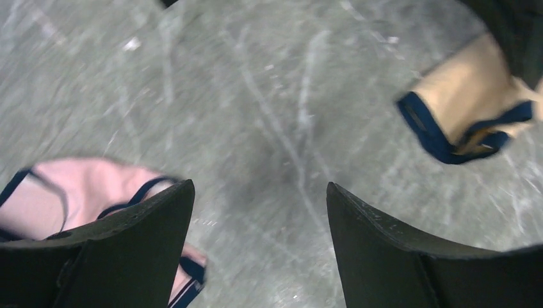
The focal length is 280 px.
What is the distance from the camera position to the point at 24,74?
26.5 cm

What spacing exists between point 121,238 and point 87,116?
9.34 inches

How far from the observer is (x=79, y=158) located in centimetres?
26.1

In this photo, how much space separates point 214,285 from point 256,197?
3.57 inches

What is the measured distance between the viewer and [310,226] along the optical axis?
0.264 metres

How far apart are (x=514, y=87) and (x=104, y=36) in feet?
1.230

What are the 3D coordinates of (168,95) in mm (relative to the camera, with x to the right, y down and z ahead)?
(-100, -58, 267)

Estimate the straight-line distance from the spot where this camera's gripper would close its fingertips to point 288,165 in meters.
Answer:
0.120

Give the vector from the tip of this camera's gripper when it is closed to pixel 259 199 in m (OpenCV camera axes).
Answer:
(-0.005, 0.024, 0.115)

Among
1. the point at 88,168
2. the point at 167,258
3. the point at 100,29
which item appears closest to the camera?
the point at 167,258

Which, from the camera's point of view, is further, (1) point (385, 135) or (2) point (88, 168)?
(1) point (385, 135)

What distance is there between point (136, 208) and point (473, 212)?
0.991ft

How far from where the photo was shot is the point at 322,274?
26.2 centimetres

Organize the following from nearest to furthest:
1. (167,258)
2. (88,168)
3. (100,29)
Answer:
(167,258), (88,168), (100,29)

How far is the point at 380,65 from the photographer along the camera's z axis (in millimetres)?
275

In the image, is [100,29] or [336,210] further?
[100,29]

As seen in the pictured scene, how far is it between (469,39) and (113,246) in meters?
0.349

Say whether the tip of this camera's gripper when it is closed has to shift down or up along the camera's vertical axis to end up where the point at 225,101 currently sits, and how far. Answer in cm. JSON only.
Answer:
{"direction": "up", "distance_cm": 7.0}

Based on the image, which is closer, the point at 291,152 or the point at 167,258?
the point at 167,258

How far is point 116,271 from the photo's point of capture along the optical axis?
7.6cm

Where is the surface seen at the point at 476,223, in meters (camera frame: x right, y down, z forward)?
(0.202, 0.066, 0.268)

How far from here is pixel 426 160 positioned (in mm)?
270

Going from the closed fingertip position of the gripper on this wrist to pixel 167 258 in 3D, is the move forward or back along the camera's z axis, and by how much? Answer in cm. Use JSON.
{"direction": "back", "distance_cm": 3.7}

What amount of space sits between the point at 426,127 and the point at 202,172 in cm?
21.7

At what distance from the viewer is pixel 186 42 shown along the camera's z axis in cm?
27.1

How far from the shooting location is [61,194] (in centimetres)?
24.7

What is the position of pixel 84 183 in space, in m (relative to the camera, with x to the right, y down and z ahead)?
(-0.163, 0.024, 0.239)
